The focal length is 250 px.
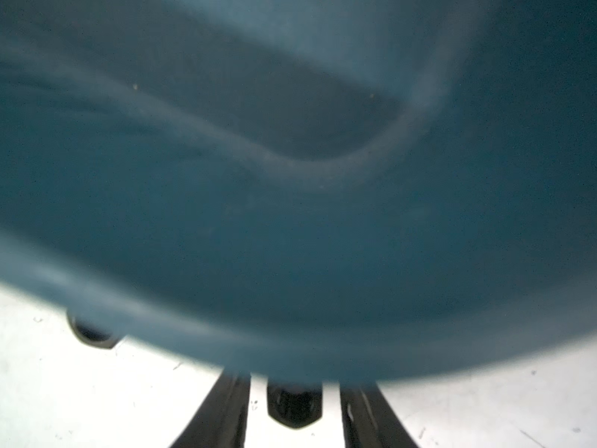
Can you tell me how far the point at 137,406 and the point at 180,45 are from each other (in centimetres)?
13.3

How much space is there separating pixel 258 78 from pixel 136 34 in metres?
0.039

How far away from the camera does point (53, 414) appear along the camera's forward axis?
112mm

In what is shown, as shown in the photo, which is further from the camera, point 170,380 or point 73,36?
point 170,380

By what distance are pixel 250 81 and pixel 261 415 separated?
0.120m

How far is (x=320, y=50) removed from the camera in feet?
0.248

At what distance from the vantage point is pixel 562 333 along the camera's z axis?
0.091 meters

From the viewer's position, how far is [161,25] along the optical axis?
0.075 metres

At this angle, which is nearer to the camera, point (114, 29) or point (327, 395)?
point (114, 29)

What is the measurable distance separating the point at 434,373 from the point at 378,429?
0.156 ft

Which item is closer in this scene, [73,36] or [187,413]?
[73,36]

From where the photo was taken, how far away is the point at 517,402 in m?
0.098

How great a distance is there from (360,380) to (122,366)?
9.7 cm

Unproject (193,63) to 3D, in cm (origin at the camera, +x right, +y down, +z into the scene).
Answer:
(-3.3, -4.7, 7.8)

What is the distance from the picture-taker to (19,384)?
109mm

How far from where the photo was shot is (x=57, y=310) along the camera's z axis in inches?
3.94

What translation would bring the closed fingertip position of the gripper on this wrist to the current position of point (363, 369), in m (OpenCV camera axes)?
(0.026, 0.001, 0.001)

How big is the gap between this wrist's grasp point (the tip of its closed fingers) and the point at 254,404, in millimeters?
29

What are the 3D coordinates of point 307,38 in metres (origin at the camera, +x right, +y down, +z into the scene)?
(0.003, -0.051, 0.074)

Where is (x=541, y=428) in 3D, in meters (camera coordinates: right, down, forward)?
(0.097, 0.075, 0.100)

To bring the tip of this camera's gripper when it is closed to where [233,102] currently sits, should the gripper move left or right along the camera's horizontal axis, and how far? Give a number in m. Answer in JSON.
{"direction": "left", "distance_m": 0.020}

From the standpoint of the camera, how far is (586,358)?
93 millimetres

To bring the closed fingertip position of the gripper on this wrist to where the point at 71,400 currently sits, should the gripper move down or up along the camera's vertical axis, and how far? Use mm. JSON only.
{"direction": "down", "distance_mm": 22}

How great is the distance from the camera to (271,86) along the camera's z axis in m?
0.079
